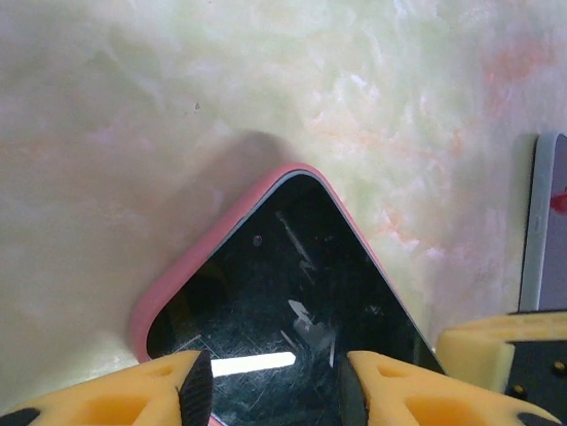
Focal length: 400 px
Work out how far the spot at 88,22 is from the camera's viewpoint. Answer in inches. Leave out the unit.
3.8
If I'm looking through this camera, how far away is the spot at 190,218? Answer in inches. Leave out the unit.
4.6
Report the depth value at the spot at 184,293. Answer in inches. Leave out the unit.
4.1
